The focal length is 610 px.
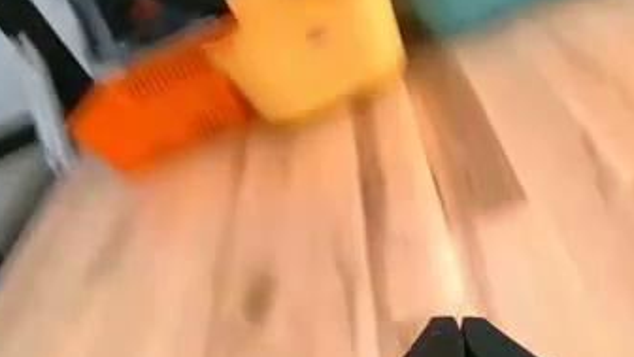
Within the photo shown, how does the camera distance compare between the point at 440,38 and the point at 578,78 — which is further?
the point at 440,38

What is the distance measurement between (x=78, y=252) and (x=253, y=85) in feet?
0.604

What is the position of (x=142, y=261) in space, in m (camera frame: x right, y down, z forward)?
(-0.116, 0.057, 0.431)

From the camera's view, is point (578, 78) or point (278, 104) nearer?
point (578, 78)

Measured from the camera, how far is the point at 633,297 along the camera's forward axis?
21.9 centimetres

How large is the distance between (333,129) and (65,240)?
0.237 metres

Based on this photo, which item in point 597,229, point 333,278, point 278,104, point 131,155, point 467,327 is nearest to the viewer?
point 467,327

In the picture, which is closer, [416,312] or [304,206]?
[416,312]

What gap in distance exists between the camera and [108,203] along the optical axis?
54.2 centimetres

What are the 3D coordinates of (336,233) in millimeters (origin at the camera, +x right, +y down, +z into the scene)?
(12, 31, 349)

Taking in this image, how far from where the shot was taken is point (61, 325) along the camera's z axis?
1.354ft

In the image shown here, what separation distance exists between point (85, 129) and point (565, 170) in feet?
1.323

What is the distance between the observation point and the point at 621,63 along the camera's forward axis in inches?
13.64

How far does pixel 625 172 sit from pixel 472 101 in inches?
5.30

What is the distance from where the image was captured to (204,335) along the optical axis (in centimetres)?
33.2

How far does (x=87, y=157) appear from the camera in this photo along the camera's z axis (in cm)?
65.6

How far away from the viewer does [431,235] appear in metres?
0.308

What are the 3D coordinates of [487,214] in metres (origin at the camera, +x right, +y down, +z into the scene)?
(0.086, 0.018, 0.298)

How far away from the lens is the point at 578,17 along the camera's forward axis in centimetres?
41.4

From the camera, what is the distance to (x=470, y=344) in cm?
8.7

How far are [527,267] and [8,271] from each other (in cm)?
43.0

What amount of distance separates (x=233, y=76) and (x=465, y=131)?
0.184m

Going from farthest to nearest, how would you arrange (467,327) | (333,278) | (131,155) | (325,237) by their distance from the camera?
(131,155) > (325,237) > (333,278) > (467,327)
